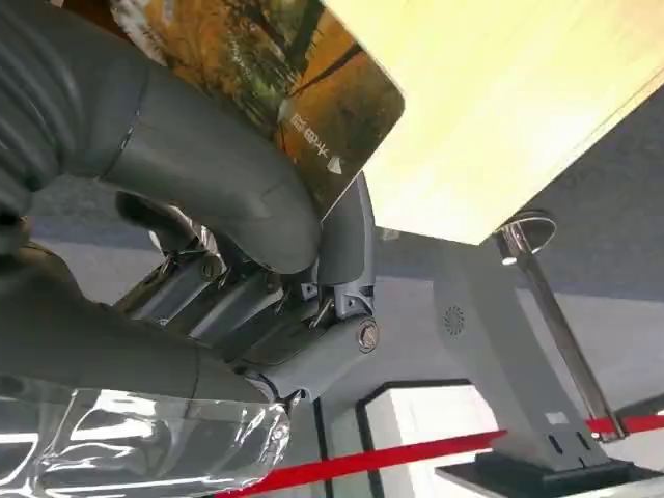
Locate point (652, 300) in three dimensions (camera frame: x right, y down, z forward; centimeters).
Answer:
(223.5, 35.9, 305.0)

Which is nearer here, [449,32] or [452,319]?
[449,32]

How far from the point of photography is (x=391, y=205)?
48.2cm

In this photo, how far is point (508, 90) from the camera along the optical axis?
38.2cm

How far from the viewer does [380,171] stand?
1.431ft

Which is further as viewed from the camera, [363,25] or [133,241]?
[133,241]

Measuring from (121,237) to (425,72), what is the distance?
57.14 inches

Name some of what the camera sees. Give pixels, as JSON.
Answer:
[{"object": "card", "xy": [287, 62]}]

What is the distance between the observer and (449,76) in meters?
0.36

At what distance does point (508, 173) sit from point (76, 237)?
4.872ft

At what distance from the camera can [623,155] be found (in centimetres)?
169.9

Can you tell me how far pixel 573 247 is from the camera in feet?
7.31

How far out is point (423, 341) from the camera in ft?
9.63

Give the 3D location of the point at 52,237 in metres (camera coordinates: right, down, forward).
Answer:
(-0.932, -0.040, 1.509)

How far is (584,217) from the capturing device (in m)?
2.02

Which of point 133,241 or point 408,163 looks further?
point 133,241

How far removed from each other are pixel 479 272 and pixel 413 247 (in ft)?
1.76

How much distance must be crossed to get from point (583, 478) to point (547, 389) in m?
0.24
